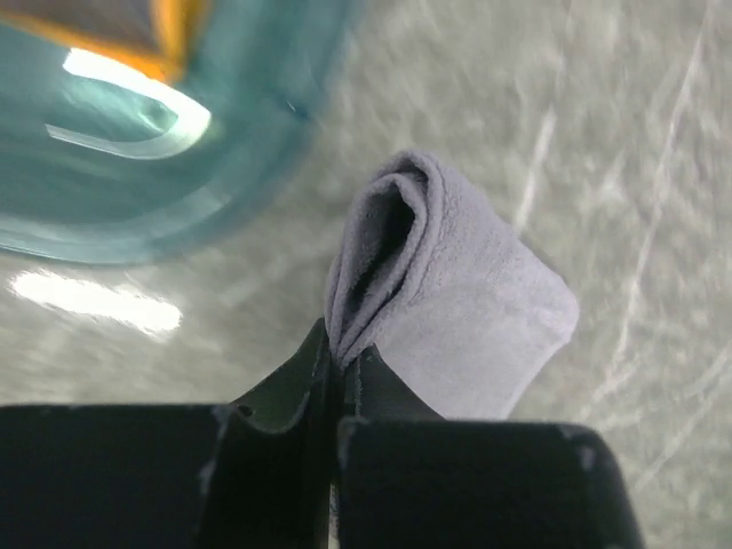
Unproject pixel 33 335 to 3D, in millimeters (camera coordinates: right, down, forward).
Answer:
(-172, 30, 230)

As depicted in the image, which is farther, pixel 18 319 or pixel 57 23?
pixel 18 319

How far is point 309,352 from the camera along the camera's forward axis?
11.1cm

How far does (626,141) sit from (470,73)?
0.122 meters

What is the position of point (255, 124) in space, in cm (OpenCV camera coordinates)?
(-5.7, -8.0, 23.3)

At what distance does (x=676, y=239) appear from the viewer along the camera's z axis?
1.066 ft

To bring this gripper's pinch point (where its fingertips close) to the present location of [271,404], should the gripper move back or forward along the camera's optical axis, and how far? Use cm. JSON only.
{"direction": "back", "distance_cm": 7.0}

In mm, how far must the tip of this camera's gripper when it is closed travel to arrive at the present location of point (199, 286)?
129

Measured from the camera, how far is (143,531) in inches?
1.14

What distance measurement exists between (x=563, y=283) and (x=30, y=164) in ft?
1.030

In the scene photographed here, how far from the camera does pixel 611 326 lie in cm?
32.9

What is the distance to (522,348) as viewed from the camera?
0.285 metres

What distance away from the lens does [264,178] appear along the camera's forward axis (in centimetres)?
24.0

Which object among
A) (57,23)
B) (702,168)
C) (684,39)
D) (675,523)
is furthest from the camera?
(675,523)

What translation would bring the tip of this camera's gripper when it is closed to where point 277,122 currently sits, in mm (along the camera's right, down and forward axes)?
(-40, -99, 86)

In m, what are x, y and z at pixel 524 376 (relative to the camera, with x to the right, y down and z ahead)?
(0.108, 0.067, 0.301)

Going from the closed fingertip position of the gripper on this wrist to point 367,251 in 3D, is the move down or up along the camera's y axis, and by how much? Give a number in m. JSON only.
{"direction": "up", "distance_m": 0.026}

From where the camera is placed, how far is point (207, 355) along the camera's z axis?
256mm

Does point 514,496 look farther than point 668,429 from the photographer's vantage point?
No

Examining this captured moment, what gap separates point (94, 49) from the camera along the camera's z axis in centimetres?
19.6

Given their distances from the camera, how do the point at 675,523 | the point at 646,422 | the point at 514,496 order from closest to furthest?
the point at 514,496, the point at 646,422, the point at 675,523

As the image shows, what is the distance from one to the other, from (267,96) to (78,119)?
9.0 cm

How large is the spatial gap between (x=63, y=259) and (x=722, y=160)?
0.427 m

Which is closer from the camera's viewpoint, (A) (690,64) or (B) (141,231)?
(B) (141,231)

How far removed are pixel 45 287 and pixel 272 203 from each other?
0.404ft

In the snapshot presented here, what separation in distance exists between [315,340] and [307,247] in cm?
14.0

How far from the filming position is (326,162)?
247 mm
